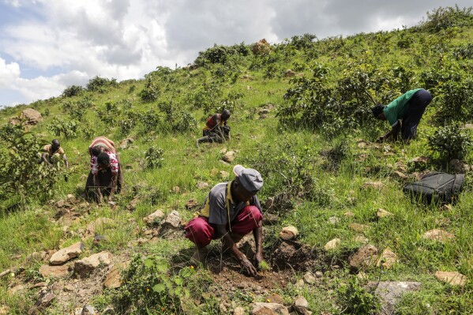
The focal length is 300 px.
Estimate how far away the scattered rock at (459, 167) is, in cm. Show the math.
Opposite edges: (449, 165), (472, 166)
True span ≈ 28.1 cm
Apparent span = √((472 − 449)² + (166 − 165)²) = 23 px
Depth = focal length × true span / apparent span = 300 × 28.1 / 23 = 366.5 cm
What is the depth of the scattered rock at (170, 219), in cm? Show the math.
Opposite edges: (163, 221), (181, 221)
True span ≈ 21.9 cm
Apparent span = 181 − 163 = 18 px
Depth = focal length × true span / apparent span = 300 × 21.9 / 18 = 365.0 cm
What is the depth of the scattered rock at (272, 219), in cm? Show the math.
Opposite edges: (263, 218), (280, 218)
True span ≈ 18.4 cm
Apparent span = 280 − 263 = 17 px
Depth = focal length × true span / apparent span = 300 × 18.4 / 17 = 324.7 cm
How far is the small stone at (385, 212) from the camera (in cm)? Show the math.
Opposite edges: (378, 209), (392, 215)
True span ≈ 15.8 cm
Apparent span = √((392 − 378)² + (215 − 209)²) = 15 px
Depth = focal length × true span / apparent span = 300 × 15.8 / 15 = 316.0 cm
